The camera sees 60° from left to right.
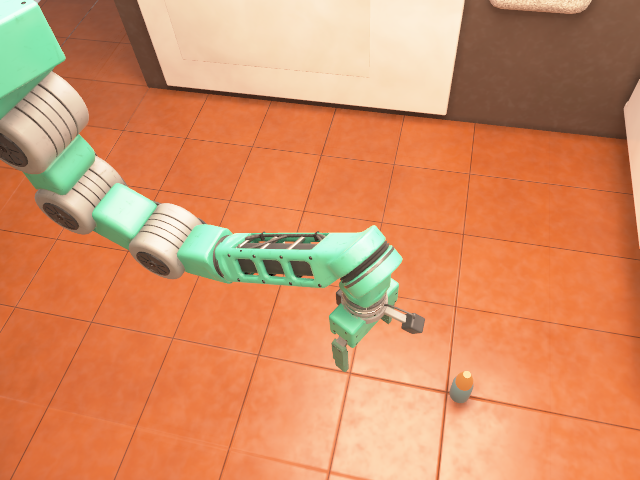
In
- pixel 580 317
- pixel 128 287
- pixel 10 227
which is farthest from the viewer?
pixel 10 227

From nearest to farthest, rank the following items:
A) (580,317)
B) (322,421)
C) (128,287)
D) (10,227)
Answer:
(322,421)
(580,317)
(128,287)
(10,227)

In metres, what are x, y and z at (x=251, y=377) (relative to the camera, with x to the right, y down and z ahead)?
(-0.245, 0.491, 1.977)

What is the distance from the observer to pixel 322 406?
1.901 meters

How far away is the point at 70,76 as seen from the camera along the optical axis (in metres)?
3.056

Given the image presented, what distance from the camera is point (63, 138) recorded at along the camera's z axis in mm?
790

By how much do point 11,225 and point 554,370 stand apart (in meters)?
2.308

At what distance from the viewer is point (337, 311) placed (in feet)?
2.658

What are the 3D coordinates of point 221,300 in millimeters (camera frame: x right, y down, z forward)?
(-386, 237, 2169)

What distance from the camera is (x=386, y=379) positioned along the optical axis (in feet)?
6.371

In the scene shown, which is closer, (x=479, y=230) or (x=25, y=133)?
(x=25, y=133)

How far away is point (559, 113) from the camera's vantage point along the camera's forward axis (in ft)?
8.187

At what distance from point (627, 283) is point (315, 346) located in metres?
1.207

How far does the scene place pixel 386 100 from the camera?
2636 mm

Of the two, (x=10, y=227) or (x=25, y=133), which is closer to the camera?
(x=25, y=133)

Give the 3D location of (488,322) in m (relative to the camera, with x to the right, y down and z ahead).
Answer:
(0.622, 0.305, 2.044)

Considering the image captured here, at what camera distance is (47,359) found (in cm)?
206.8

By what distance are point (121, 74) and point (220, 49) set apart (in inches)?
29.57

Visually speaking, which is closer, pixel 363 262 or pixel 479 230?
pixel 363 262

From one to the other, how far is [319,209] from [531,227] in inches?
34.84

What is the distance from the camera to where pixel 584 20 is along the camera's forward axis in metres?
2.126

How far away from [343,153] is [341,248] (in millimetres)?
1917

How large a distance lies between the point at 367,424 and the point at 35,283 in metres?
1.457
